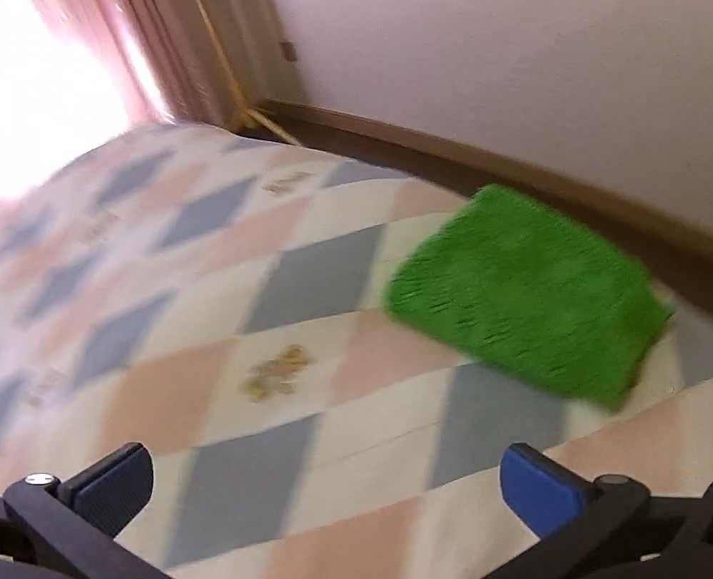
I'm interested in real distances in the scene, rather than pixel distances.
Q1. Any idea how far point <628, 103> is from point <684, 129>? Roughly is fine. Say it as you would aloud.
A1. seven inches

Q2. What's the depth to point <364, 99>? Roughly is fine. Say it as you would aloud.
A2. seventy-six inches

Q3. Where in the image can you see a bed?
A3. <166, 320>

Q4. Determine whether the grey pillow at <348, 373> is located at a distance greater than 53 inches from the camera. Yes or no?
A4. not in frame

